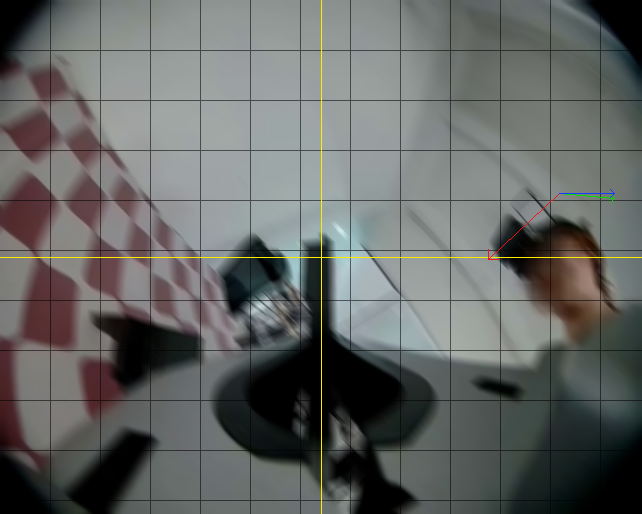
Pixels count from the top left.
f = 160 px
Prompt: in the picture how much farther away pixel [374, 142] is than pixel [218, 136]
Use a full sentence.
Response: The additional distance from the camera to pixel [374, 142], beyond pixel [218, 136], is 1.5 ft.

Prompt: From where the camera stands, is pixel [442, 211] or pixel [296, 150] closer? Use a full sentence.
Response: The nearer to the camera, of pixel [442, 211] and pixel [296, 150], is pixel [296, 150].

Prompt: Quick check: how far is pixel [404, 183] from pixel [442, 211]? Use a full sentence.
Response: The Euclidean distance from pixel [404, 183] to pixel [442, 211] measures 2.1 ft.

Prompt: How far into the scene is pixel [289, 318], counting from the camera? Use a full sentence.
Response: The distance from the camera to pixel [289, 318] is 8.0 ft.

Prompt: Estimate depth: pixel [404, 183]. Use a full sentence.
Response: Relative to the camera, pixel [404, 183] sits at a depth of 5.8 ft.

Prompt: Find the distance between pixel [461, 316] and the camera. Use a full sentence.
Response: The camera sees pixel [461, 316] at a depth of 5.6 ft.

